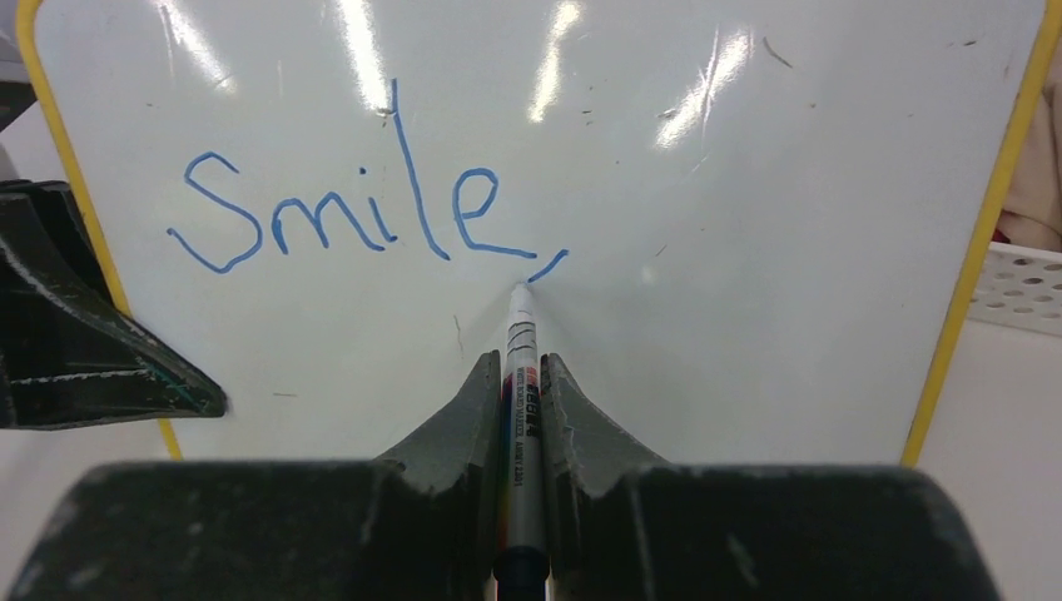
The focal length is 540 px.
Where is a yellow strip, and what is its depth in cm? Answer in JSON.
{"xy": [53, 112], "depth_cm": 20.7}
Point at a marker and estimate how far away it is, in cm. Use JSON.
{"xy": [521, 564], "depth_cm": 8.3}
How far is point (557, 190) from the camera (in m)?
0.20
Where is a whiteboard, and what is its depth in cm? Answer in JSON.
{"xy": [360, 159], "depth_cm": 20.1}
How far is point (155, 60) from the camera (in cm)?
19.5
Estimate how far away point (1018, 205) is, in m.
0.31
